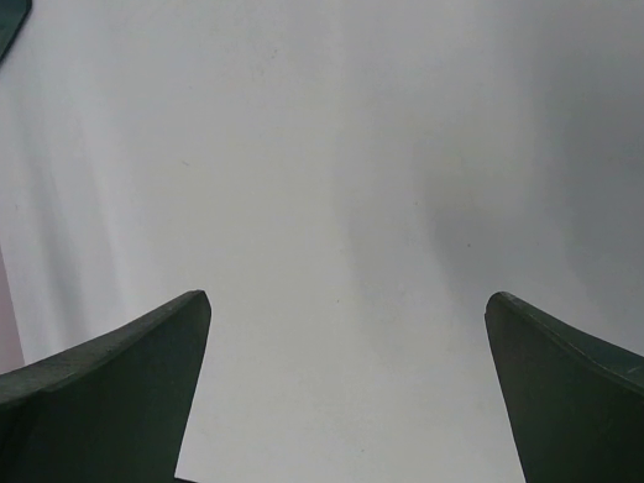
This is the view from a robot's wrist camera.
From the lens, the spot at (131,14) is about 0.39 m away.
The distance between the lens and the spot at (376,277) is 0.25 m.
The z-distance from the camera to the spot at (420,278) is 0.23 m.
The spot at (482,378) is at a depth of 0.22 m.
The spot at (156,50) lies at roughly 0.37 m from the camera.
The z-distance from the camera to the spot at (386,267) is 0.25 m.
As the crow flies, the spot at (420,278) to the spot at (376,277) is 0.03 m.
